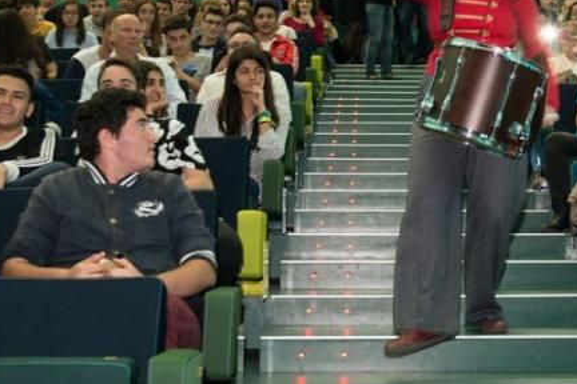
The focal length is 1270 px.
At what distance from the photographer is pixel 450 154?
4.28m

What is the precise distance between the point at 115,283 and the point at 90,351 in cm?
17

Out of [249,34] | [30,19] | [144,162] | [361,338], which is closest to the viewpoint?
[144,162]

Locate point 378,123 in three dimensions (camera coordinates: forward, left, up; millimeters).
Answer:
(8649, -614, 468)

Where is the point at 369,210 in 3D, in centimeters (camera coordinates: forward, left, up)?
(660, -42, -9)

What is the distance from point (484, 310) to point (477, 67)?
983mm

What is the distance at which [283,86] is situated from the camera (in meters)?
6.48

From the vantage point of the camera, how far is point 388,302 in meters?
5.26

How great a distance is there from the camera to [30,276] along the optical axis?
3775 mm

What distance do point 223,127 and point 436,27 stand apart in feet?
6.61

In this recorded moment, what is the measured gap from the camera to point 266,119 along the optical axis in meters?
6.19

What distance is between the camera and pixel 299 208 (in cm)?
691

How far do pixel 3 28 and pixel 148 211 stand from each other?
2903mm

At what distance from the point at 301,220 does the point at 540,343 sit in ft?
7.07

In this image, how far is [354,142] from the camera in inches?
327

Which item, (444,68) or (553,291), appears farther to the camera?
(553,291)

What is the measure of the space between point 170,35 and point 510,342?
3.97 m

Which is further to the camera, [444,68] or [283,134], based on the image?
[283,134]

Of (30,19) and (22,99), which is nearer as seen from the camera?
(22,99)

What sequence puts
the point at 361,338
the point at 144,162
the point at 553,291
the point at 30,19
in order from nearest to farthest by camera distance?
the point at 144,162 → the point at 361,338 → the point at 553,291 → the point at 30,19

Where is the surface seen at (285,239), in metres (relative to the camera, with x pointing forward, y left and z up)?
(6.13, 0.01, -0.23)

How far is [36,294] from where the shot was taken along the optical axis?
3.26 metres

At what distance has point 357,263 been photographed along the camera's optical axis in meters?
5.75
